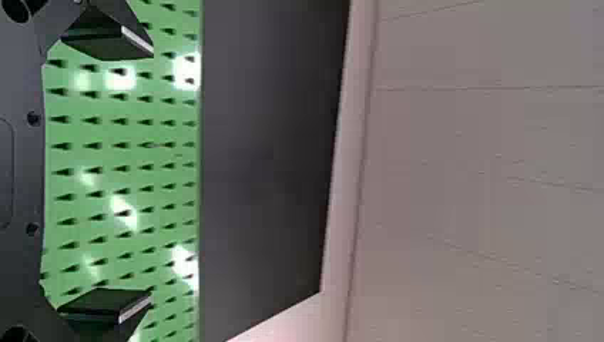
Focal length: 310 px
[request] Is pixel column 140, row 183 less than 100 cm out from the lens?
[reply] Yes.
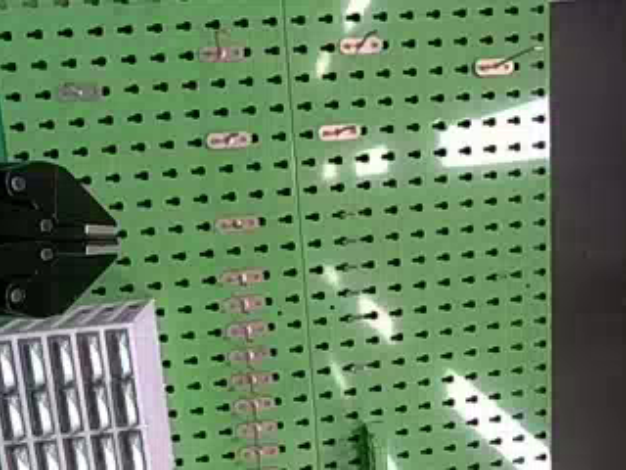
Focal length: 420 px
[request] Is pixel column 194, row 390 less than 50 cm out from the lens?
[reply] No.
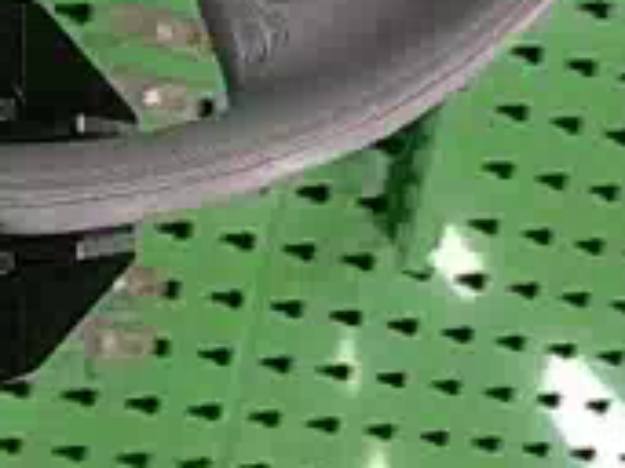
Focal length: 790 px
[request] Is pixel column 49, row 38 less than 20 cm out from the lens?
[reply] Yes.
